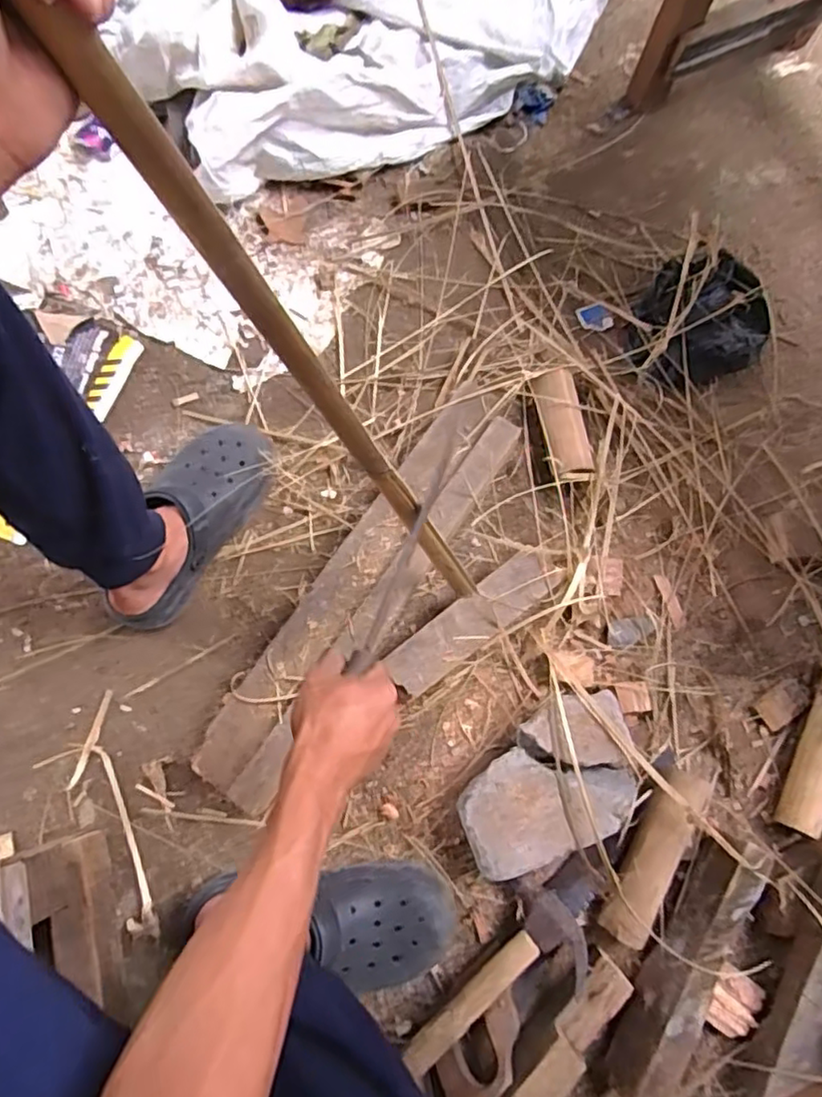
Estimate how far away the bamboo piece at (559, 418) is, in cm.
79.8
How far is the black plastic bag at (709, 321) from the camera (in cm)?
82.4
